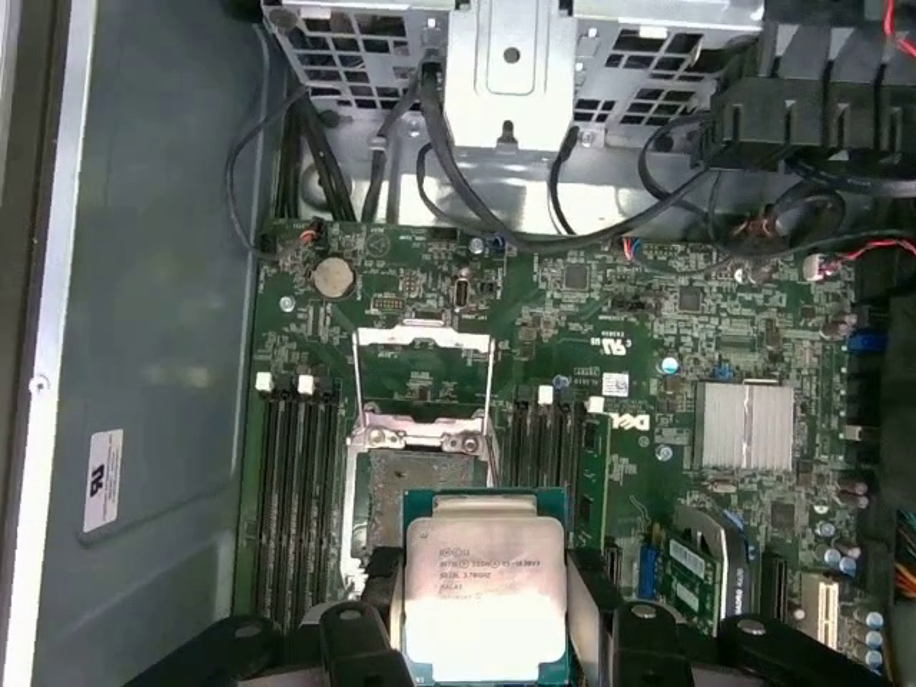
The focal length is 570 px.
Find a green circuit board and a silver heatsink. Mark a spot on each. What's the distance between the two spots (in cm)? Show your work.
Green circuit board: pixel (590, 325), depth ≈ 28.8 cm
Silver heatsink: pixel (746, 421), depth ≈ 27.4 cm
Offset across the image ≈ 8.7 cm
Depth offset = 28.8 − 27.4 = 1.4 cm
Total distance = √(offset across the image² + depth offset²) = √(8.7² + 1.4²) = 8.8 cm
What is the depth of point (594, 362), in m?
0.287
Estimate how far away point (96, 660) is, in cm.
18.1
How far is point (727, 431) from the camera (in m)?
0.273
